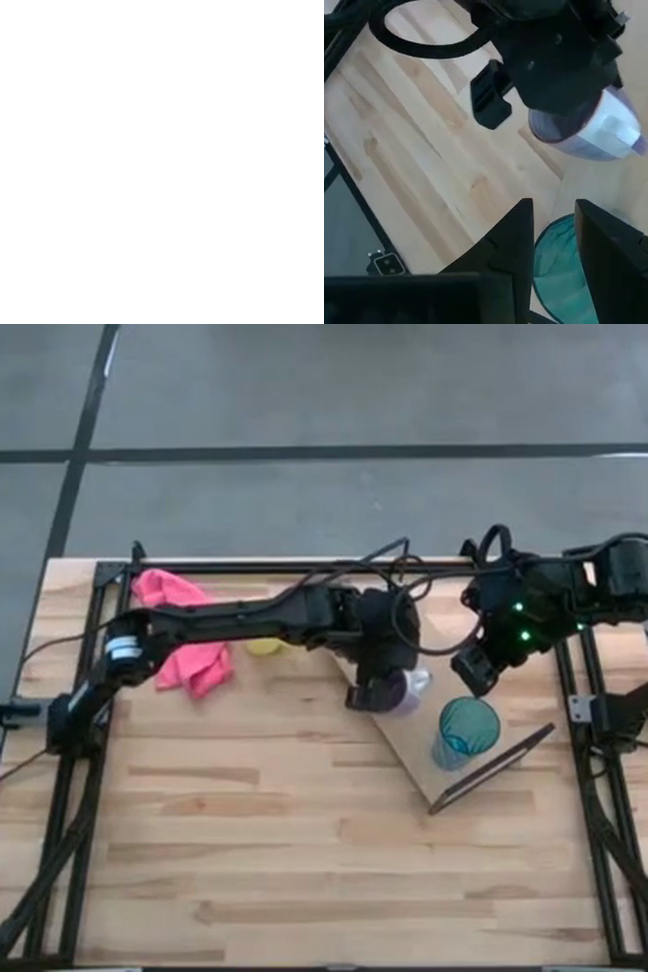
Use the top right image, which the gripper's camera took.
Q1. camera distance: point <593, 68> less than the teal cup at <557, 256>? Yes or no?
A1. Yes.

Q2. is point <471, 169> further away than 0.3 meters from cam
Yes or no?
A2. Yes.

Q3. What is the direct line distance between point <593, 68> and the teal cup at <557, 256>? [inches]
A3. 6.1 inches.

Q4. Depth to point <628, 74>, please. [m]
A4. 0.342 meters.

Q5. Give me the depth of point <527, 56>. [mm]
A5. 150 millimeters.

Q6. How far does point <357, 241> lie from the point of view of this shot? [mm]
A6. 624 millimeters.

